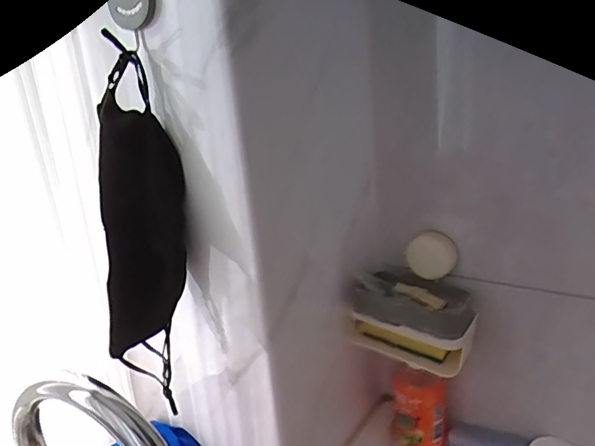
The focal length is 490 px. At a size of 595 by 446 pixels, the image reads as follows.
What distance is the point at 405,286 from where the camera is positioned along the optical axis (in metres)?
0.63

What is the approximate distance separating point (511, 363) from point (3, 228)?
588 mm

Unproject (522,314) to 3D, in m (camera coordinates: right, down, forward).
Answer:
(0.252, 0.103, 0.552)

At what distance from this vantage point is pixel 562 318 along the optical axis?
530 mm

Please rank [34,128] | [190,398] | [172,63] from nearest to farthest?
1. [172,63]
2. [34,128]
3. [190,398]

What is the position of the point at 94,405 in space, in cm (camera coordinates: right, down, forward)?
(-14.3, 12.8, 34.8)

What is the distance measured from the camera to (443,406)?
632 mm

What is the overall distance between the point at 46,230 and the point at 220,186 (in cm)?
22.2

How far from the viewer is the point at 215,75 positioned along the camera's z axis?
1.402ft

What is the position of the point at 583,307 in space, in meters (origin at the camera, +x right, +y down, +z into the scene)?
(0.299, 0.089, 0.516)

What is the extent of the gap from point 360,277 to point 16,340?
1.288 feet

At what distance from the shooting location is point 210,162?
0.46 meters

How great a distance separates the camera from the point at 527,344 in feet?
1.84

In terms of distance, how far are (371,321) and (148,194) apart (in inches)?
11.57

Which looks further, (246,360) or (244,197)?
(246,360)

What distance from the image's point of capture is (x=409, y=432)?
64.2cm

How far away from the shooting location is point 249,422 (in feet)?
1.77

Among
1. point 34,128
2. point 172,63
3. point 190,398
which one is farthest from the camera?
point 190,398

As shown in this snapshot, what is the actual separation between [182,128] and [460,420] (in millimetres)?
517

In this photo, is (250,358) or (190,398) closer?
(250,358)

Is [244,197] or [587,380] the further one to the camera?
[587,380]

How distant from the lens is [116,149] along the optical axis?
45.1 centimetres

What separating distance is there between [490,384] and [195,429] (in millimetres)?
368
